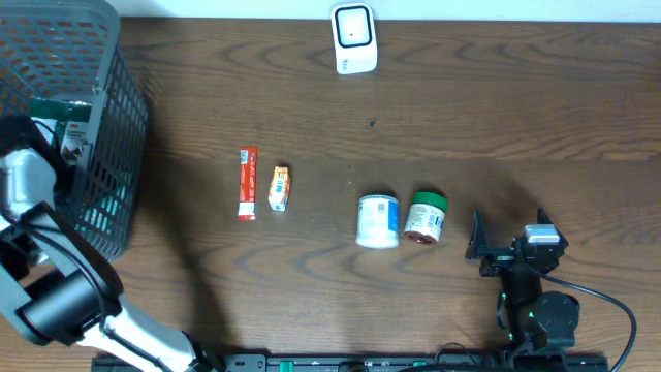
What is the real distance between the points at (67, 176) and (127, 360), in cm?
30.7
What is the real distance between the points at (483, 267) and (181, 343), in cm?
46.8
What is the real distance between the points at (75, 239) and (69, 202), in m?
0.317
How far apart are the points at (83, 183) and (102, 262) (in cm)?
31.5
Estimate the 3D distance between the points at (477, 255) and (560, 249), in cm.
12.5
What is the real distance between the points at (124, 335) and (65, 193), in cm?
29.6
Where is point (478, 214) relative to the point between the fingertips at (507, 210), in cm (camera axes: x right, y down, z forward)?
-5.1, 0.6, -1.3
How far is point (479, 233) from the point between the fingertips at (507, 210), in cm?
7.9
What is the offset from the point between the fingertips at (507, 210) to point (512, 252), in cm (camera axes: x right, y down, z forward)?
-1.7, 5.9, -6.6
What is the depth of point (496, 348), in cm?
72.7
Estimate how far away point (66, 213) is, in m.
0.786
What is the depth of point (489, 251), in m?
0.704
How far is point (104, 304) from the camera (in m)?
0.497
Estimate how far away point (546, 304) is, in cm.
60.0
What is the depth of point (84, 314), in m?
0.489
